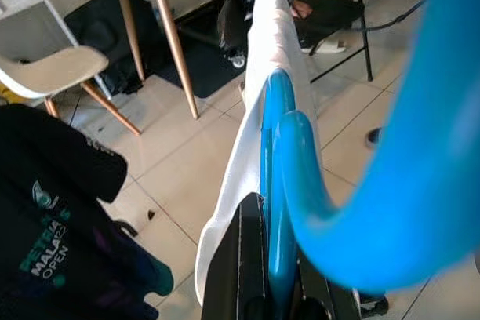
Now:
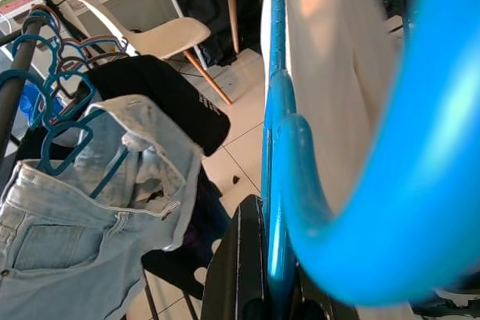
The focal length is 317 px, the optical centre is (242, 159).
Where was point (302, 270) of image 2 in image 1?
on the gripper
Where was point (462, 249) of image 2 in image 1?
on the gripper
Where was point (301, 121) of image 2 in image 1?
on the gripper
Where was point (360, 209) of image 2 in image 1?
on the gripper
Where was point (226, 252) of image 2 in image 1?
on the gripper
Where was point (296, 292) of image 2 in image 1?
on the gripper
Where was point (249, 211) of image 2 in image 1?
on the gripper
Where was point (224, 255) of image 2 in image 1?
on the gripper
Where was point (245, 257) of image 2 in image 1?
on the gripper
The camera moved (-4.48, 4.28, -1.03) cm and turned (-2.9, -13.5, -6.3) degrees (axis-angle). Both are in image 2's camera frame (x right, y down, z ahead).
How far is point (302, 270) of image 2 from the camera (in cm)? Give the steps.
In image 1: it moves with the camera, so can't triangulate
Depth ≈ 6.6 cm
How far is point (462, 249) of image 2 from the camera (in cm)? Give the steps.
In image 1: it moves with the camera, so can't triangulate
Depth ≈ 4.8 cm
